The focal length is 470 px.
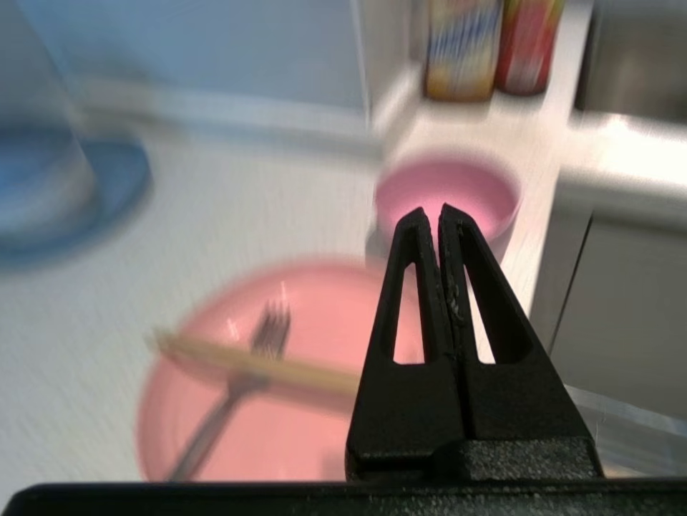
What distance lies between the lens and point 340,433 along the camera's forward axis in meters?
0.300

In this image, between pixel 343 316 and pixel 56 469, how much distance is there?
21.6cm

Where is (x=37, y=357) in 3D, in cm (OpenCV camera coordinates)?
(-24.8, 8.2, 39.7)

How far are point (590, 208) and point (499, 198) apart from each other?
12.6cm

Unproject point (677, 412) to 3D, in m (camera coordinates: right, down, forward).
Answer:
(0.502, 0.233, 0.639)

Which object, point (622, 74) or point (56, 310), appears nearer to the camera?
point (56, 310)

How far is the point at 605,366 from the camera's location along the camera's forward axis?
0.627 meters

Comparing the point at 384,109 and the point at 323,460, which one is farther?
the point at 384,109

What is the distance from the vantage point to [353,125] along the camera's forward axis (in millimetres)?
533

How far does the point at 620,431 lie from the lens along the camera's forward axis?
714mm

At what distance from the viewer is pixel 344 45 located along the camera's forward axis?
0.471 m

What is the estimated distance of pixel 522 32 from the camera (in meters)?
0.584

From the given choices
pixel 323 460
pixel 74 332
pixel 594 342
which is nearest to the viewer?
pixel 323 460

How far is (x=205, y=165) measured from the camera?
56.5 cm

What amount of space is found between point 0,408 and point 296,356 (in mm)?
223

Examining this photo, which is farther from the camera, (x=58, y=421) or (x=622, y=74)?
(x=622, y=74)

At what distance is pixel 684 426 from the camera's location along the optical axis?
0.653m

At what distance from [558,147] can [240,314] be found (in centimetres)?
41.5

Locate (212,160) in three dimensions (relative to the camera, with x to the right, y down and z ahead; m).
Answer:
(-0.154, -0.116, 0.566)

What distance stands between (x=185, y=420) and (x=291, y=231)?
0.709ft

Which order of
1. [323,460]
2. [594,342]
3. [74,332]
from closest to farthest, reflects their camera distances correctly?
[323,460] → [74,332] → [594,342]

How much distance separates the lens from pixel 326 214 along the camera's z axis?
49.2 centimetres

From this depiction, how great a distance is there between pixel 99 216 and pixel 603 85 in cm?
80.0
